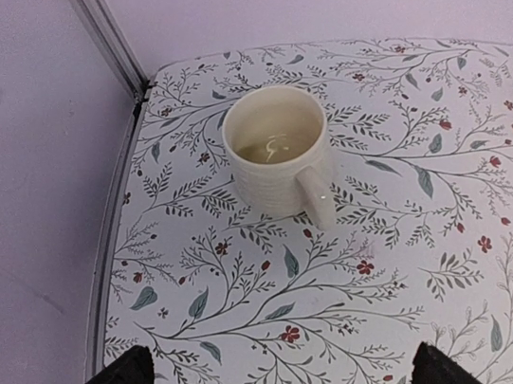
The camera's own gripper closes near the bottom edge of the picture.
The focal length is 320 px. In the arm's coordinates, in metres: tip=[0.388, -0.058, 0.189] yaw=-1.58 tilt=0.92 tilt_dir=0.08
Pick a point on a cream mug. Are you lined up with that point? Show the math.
Cream mug: at (275, 134)
Where the gripper would land if lowered straight down: (307, 359)
Gap right in the picture ≈ -0.024 m
Gap up in the picture ≈ 0.213 m
Picture right, in the arm's axes = (cos(yaw), sin(yaw)) = (cos(-1.58), sin(-1.58)) = (-0.009, -1.000)
Picture up, in the arm's axes = (-sin(yaw), cos(yaw)) = (1.000, -0.009)
Move = gap right × picture right + gap up × picture up = -0.024 × (-0.009, -1.000) + 0.213 × (1.000, -0.009) = (0.213, 0.022) m
Goal = tip + move = (0.388, -0.058) + (0.213, 0.022) = (0.601, -0.036) m
Distance to move = √(0.213² + 0.022²) = 0.214 m
Lined up (within 0.02 m)? 0.214 ≥ 0.02, so no
